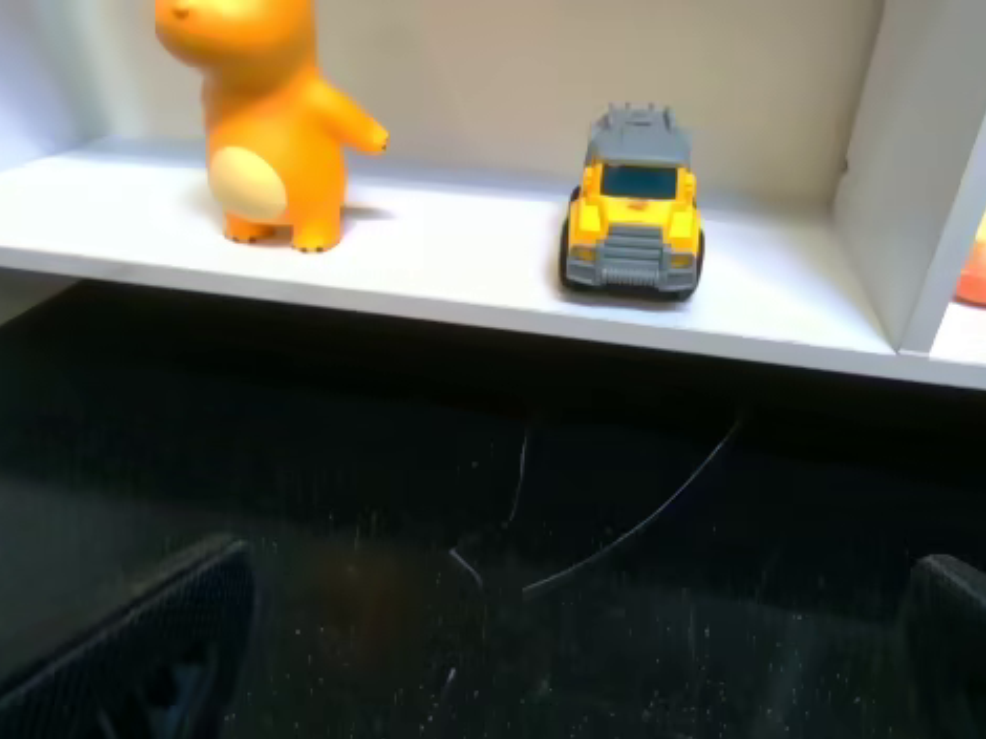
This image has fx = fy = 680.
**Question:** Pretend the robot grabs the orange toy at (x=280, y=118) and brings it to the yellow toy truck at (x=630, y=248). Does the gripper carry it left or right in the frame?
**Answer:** Right

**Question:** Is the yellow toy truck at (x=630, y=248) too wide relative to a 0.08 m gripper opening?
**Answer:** No

